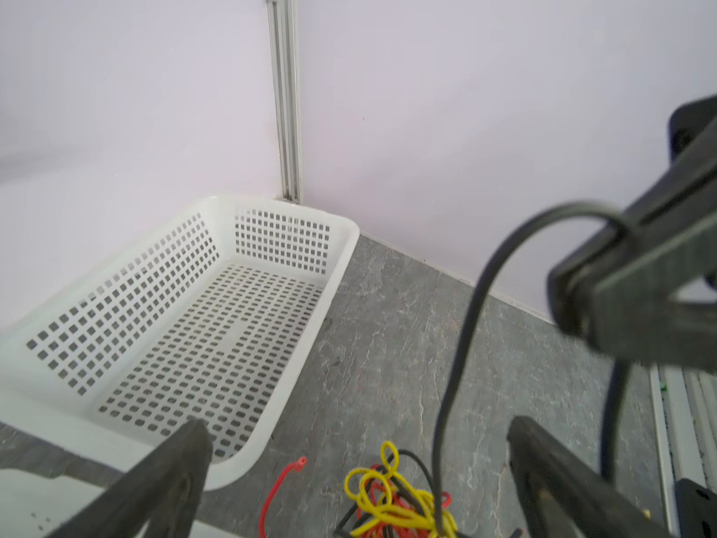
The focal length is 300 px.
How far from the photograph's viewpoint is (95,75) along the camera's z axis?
15.09 inches

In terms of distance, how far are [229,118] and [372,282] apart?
395 mm

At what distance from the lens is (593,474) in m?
0.071

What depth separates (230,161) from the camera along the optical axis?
59.7cm

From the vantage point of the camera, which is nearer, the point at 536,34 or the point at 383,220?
the point at 536,34

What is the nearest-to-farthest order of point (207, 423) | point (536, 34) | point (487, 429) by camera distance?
point (207, 423), point (487, 429), point (536, 34)

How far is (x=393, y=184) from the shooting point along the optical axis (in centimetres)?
60.2

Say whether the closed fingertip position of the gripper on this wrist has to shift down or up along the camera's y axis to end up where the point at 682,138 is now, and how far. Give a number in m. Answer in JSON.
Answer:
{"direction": "up", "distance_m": 0.090}

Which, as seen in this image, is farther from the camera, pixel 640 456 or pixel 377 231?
pixel 377 231

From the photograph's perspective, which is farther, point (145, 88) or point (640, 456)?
point (145, 88)

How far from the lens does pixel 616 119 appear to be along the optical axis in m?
0.387

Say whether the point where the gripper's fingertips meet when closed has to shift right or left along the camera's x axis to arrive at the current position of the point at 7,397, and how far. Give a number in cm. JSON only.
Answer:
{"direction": "left", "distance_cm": 26.5}

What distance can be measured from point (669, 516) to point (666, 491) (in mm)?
24

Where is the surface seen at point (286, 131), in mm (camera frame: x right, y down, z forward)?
(-159, -284, 660)

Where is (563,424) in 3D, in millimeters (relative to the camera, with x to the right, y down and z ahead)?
(241, 171, 360)

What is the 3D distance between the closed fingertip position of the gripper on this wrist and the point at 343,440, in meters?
0.261

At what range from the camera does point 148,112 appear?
0.449m

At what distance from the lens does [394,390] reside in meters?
0.373

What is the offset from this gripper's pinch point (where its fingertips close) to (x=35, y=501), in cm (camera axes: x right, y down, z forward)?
(-19.7, 8.4, 8.9)

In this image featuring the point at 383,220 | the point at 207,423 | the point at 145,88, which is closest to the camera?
the point at 207,423

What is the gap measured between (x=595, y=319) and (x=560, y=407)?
40.3 cm

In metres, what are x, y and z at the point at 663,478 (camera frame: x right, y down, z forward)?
(0.322, 0.208, 0.326)

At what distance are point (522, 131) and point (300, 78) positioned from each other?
0.429 m

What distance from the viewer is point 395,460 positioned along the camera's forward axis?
30.5cm

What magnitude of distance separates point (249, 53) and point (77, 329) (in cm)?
49.3

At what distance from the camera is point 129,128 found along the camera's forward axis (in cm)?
43.6

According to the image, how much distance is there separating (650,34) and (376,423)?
0.512 m
